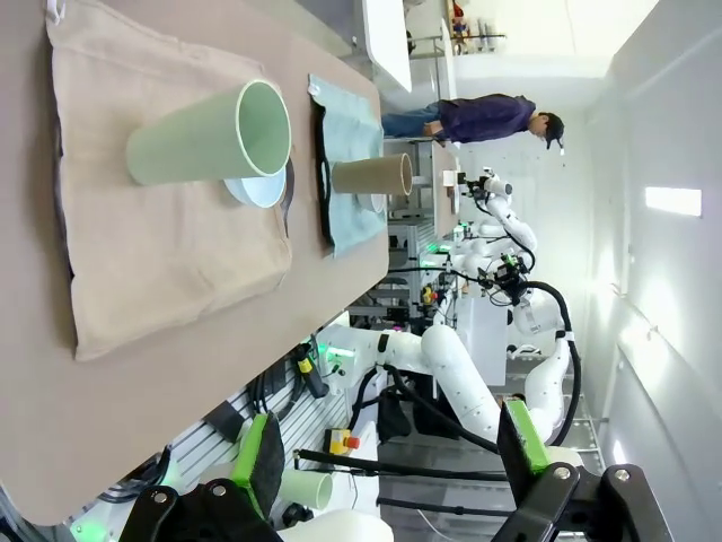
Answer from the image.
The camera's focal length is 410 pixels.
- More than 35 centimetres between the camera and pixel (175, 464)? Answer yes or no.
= Yes
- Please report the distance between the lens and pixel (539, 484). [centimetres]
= 8.4
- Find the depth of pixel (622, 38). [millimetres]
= 3303
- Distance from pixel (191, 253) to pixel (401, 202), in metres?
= 4.290
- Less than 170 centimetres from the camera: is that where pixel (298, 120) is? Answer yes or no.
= Yes
